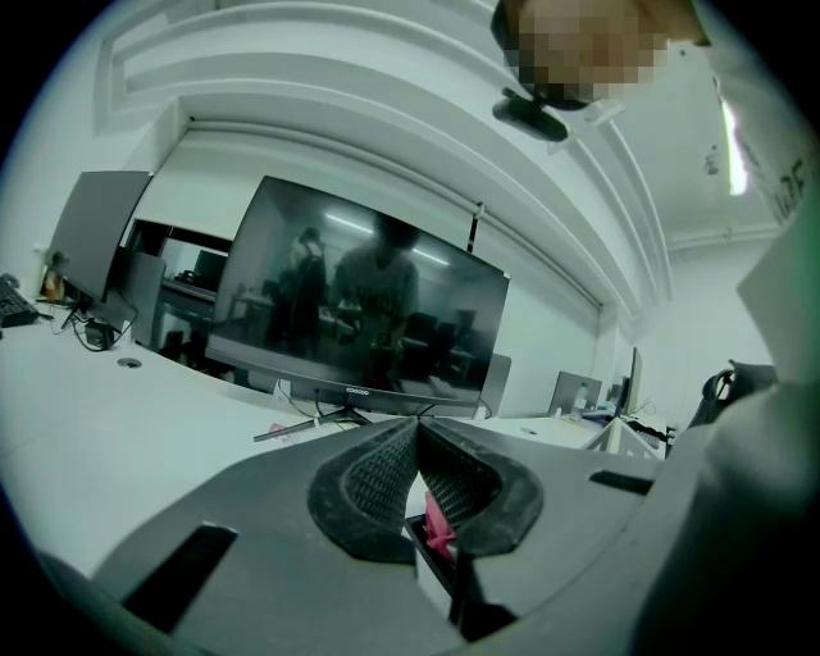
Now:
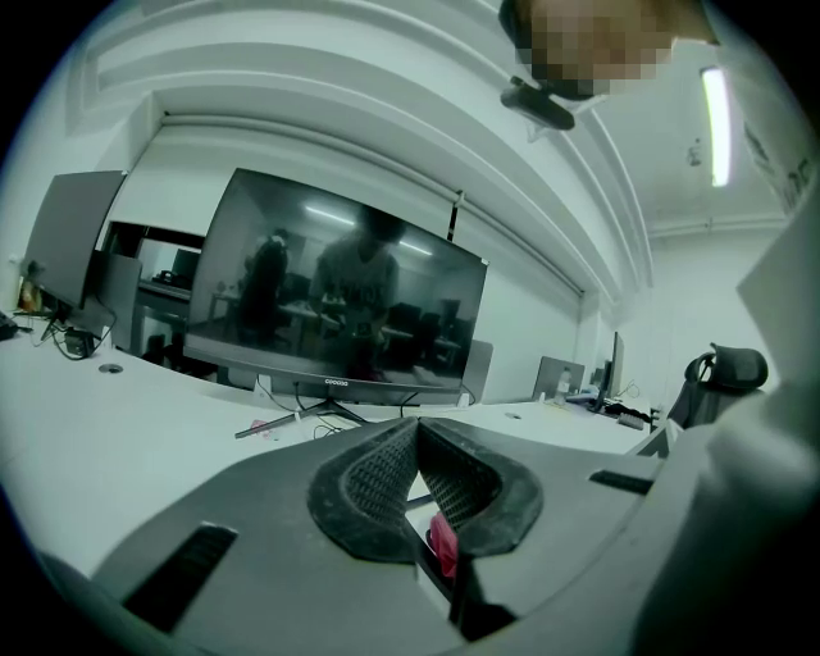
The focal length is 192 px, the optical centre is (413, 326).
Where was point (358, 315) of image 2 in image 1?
[375, 323]
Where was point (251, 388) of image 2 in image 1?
[270, 392]
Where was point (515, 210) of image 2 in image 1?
[534, 221]
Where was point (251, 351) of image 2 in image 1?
[268, 353]
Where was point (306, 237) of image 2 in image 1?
[326, 244]
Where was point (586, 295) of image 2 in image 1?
[604, 308]
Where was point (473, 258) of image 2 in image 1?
[493, 270]
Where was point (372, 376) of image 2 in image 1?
[388, 385]
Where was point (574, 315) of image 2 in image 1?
[593, 329]
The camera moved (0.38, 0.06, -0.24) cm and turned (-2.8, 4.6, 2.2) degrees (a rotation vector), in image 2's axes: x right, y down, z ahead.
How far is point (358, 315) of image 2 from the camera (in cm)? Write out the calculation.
In image 1: (375, 323)
Lens distortion: small
With the camera's turn undone = (375, 323) rotated by (2.8, -4.6, -2.2) degrees = (358, 315)
Disparity in x = 358 - 358 = 0 px, too small to triangulate
Depth: about 35.5 cm
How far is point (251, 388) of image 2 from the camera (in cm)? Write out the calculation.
In image 1: (270, 392)
Lens distortion: too large to triangulate
Depth: about 37.9 cm
